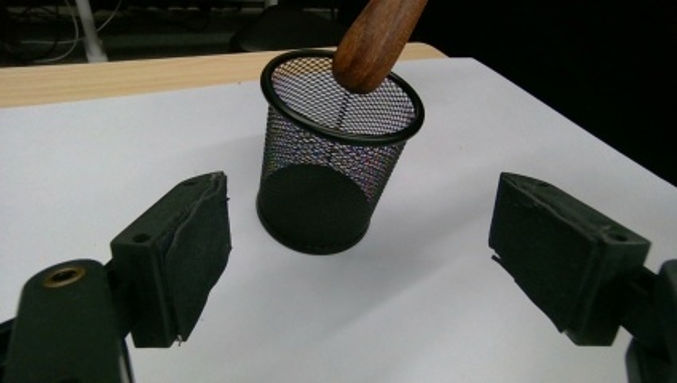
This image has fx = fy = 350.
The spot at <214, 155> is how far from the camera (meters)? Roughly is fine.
That's 0.27 m.
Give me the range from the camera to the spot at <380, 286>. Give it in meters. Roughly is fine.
The camera is 0.22 m from the spot at <380, 286>.
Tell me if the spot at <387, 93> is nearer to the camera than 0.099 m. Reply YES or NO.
NO
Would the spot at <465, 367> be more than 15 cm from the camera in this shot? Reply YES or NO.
YES
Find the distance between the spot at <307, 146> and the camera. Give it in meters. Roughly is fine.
The spot at <307, 146> sits about 0.17 m away.
